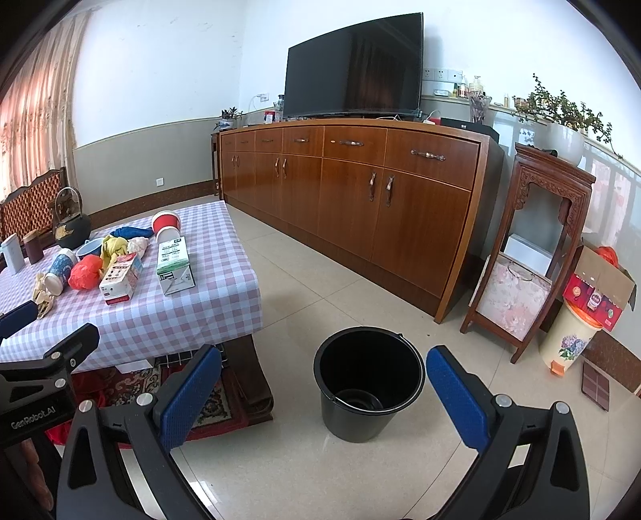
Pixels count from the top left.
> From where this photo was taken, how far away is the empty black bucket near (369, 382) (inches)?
Maybe 25.4in.
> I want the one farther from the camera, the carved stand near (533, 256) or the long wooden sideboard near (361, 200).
It's the long wooden sideboard.
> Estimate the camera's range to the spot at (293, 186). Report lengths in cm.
I'd estimate 142.2cm.
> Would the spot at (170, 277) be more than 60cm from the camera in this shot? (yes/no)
no
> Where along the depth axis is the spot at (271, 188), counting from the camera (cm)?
It's 160.7cm away.
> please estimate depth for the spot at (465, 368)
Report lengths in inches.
I'd estimate 29.4in.
